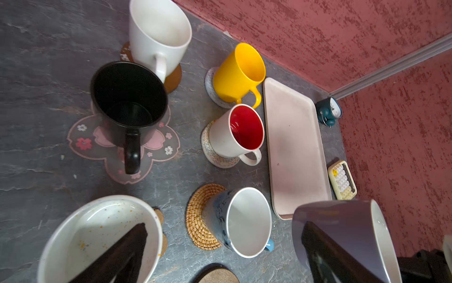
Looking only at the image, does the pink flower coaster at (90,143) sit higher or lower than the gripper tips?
higher

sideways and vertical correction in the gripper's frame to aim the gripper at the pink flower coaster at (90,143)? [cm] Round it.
left by 19 centimeters, down by 2 centimeters

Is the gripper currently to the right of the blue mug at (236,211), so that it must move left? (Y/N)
N

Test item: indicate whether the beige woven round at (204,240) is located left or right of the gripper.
left

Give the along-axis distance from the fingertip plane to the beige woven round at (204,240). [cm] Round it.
12 centimeters

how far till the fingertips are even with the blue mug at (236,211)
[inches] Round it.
6 inches

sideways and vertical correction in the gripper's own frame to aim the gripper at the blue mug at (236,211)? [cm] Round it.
right by 2 centimeters, down by 15 centimeters

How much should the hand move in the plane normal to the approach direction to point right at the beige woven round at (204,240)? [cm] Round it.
left by 3 centimeters, down by 19 centimeters

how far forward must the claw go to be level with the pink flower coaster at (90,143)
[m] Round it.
0.15 meters

